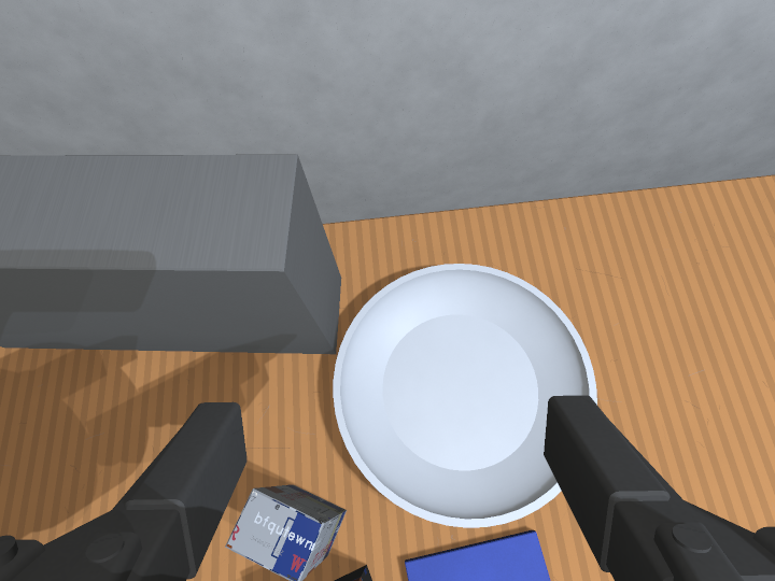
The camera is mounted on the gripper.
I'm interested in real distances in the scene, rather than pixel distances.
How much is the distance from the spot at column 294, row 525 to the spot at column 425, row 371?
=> 13 centimeters.
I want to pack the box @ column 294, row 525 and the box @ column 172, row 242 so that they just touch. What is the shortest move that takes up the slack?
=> 8 centimeters.
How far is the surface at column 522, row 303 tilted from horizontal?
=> 40 degrees.
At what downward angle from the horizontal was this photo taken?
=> 69 degrees.
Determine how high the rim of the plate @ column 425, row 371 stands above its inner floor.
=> 2 centimeters.
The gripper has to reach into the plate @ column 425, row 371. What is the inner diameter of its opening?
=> 15 centimeters.
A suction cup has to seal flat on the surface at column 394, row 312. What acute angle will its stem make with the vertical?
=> 35 degrees.
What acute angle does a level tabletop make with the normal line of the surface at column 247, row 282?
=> 0 degrees.
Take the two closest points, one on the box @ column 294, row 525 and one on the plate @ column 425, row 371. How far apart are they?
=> 2 centimeters.
